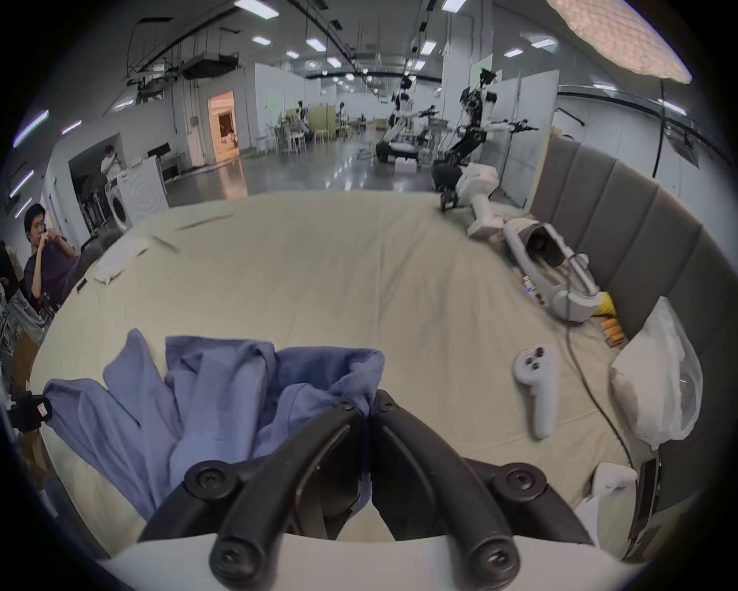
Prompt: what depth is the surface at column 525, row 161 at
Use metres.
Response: About 1.768 metres from the camera.

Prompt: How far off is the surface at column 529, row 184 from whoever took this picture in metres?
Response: The surface at column 529, row 184 sits about 1.765 metres away.

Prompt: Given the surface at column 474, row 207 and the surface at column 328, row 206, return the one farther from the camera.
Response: The surface at column 328, row 206 is deeper.

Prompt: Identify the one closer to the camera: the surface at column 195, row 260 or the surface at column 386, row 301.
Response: Looks like the surface at column 386, row 301.

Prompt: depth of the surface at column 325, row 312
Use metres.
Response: Estimated at 0.316 metres.

